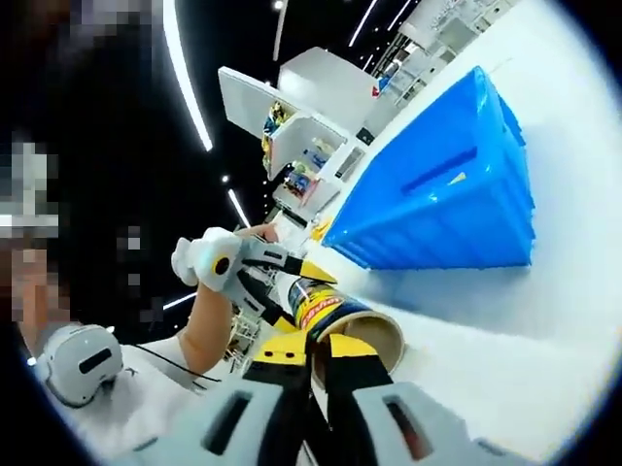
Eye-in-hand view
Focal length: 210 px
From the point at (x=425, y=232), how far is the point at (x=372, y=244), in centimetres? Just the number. 6.6
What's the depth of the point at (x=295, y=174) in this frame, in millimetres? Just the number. 1341
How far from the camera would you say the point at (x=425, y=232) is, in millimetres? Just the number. 111
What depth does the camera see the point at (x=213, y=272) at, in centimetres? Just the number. 20.7
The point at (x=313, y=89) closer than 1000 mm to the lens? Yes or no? no
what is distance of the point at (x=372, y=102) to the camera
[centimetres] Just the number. 252.1
